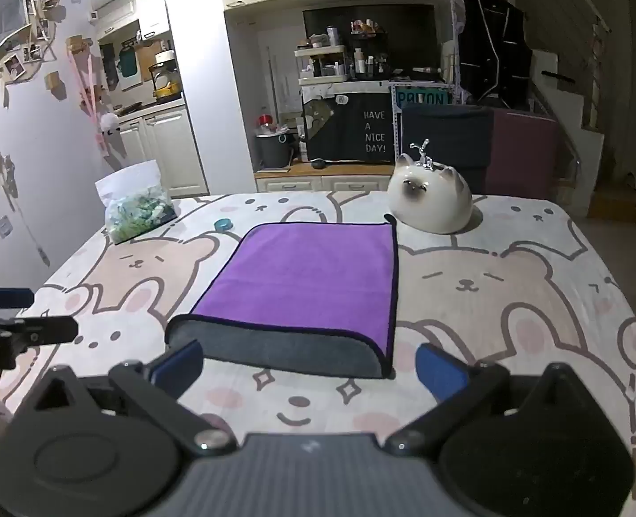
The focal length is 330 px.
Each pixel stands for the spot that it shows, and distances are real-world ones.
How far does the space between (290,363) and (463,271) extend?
0.306m

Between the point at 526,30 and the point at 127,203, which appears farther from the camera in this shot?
the point at 526,30

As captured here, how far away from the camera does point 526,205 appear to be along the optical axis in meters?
0.643

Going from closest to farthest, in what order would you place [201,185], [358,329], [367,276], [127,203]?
[358,329] → [367,276] → [127,203] → [201,185]

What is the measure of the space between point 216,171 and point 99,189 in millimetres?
1862

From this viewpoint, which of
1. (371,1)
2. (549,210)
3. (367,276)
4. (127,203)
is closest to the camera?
(367,276)

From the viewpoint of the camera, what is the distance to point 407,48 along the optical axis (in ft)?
6.485

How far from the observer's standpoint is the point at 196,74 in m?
1.973

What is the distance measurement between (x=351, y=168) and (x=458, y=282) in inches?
75.97

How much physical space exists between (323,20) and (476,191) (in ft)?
5.676

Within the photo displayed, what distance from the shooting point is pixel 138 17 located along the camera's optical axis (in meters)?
1.755

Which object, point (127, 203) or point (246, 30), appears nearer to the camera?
point (127, 203)

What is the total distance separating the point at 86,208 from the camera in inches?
40.46

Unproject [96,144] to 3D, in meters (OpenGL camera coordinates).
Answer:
(-0.867, 0.458, -1.032)

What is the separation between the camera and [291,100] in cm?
246.6

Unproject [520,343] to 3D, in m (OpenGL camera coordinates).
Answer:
(0.264, -0.107, -0.361)

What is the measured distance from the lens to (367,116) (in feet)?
6.769

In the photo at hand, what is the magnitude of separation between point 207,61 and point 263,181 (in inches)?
39.86

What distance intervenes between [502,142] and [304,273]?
171.4 cm

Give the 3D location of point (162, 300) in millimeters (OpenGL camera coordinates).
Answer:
(-262, -70, -511)

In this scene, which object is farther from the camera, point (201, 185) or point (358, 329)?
point (201, 185)

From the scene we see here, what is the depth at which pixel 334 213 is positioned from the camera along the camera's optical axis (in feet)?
2.239

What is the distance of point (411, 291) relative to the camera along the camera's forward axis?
0.470 m
